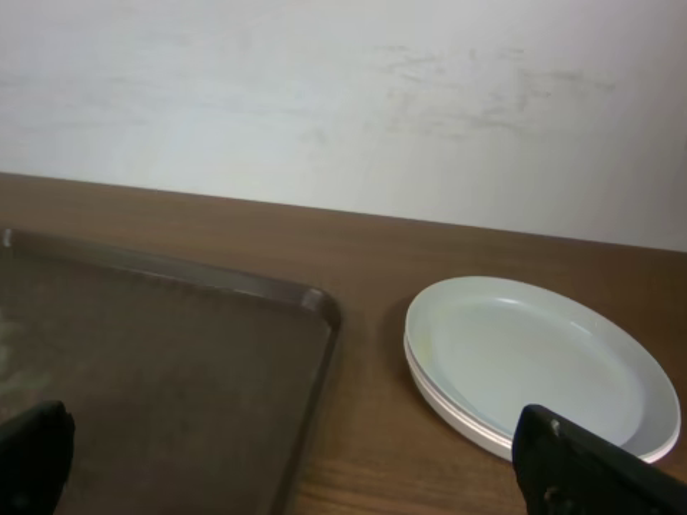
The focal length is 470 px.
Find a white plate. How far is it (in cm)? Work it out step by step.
Pixel: (513, 349)
Endpoints: (413, 365), (663, 372)
Span in the image = √((663 − 413)² + (372 − 365)²) = 250 px
Actual span ≈ 18.3 cm
Distance = focal length × actual span / span in the image = 470 × 18.3 / 250 = 34.4 cm
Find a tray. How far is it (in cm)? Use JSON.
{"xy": [178, 348], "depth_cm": 36.5}
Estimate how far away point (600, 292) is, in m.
0.478
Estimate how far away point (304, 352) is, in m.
0.368
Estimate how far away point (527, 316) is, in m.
0.408
